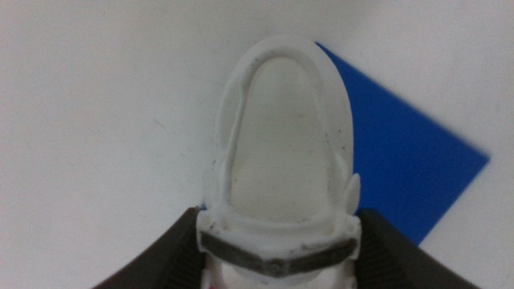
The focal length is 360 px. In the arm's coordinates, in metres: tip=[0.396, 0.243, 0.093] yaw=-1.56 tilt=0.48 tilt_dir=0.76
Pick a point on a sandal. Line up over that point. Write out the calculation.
Sandal: pixel (276, 173)
Spot straight below the gripper: (277, 240)
Offset right in the picture: about -0.010 m
Offset up in the picture: about 0.018 m
Picture right, in the arm's axes = (cos(yaw), sin(yaw)) = (cos(-1.56), sin(-1.56)) = (0.011, -1.000)
Picture up, in the arm's axes = (-sin(yaw), cos(yaw)) = (1.000, 0.011)
Move = offset right * picture right + offset up * picture up = -0.010 * (0.011, -1.000) + 0.018 * (1.000, 0.011) = (0.018, 0.010) m
Target = tip + move = (0.396, 0.243) + (0.018, 0.010) = (0.414, 0.253) m
Distance to move = sqrt(0.018^2 + 0.010^2) = 0.021 m
Lined up before the move (within 0.02 m)? 0.021 >= 0.02, so no
